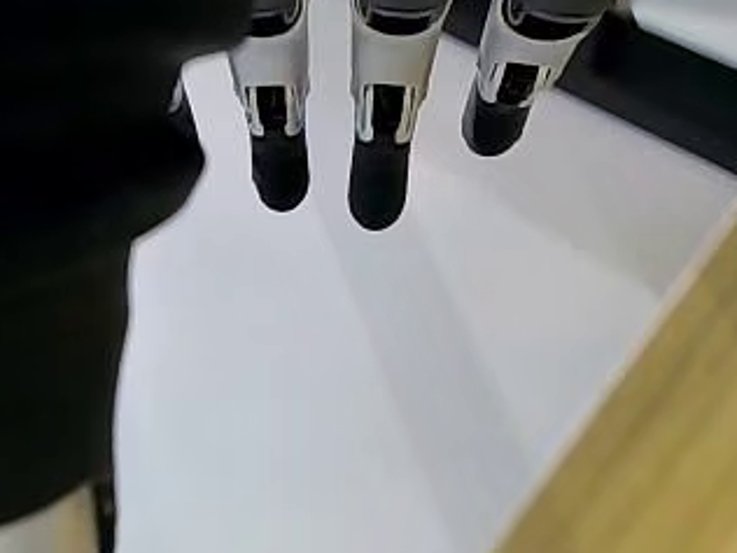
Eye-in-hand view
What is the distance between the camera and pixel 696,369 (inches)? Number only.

7.4

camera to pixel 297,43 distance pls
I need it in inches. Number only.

4.9

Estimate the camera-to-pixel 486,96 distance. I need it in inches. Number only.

5.8

